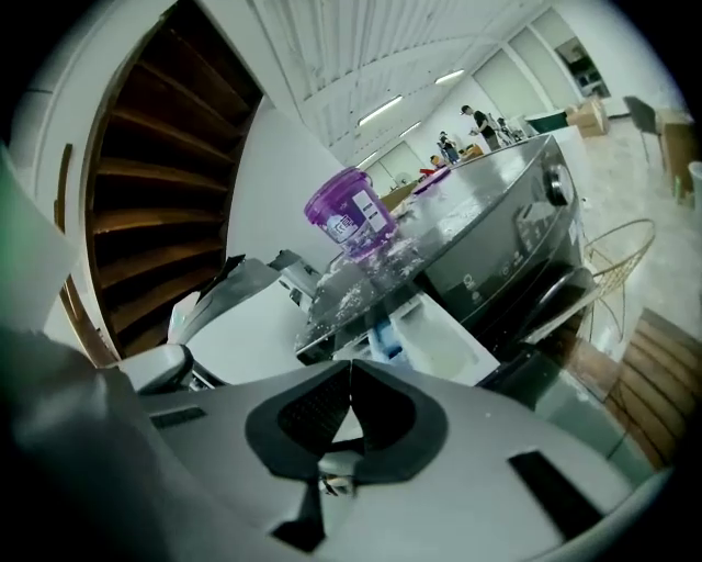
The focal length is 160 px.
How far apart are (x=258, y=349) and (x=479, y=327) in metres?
0.474

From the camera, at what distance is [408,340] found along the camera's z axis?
17.3cm

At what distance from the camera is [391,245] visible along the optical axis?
29.4cm

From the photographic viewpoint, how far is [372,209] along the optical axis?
31.8 cm

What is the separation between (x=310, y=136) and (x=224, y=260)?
1.485 m

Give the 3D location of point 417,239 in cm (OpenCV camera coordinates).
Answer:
(9.8, -5.4, 22.7)

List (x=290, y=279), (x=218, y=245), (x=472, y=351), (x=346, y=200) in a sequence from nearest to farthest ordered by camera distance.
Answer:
(x=472, y=351), (x=346, y=200), (x=290, y=279), (x=218, y=245)

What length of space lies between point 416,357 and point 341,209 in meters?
0.275

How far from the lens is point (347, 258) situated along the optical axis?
486mm

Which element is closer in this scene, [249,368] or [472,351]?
[472,351]

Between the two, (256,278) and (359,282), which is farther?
(256,278)

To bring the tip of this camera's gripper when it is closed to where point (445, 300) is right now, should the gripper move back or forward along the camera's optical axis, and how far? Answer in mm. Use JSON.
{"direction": "forward", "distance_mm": 67}

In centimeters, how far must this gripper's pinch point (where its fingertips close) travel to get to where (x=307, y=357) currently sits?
14.2

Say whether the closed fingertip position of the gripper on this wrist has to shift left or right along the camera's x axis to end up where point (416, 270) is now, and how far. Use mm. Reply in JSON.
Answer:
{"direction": "right", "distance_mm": 77}

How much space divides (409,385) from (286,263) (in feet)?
3.669

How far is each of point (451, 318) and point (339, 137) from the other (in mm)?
4170

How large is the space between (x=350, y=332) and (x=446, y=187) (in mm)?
396

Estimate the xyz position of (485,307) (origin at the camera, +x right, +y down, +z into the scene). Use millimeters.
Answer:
(169, 38, 172)

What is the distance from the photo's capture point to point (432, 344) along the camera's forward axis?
0.495ft

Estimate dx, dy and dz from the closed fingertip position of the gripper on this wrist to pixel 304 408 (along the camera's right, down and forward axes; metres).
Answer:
(-0.012, 0.003, -0.048)

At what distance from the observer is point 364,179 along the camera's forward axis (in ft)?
1.031

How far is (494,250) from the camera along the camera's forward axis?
0.153 metres

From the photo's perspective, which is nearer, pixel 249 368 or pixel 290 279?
pixel 249 368

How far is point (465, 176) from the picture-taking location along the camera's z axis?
0.970ft

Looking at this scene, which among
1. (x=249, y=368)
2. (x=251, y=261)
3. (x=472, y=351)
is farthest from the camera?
(x=251, y=261)

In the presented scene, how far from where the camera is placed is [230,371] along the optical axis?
0.354 meters

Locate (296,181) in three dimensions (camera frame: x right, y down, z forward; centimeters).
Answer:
(-48.9, -88.3, 137.0)
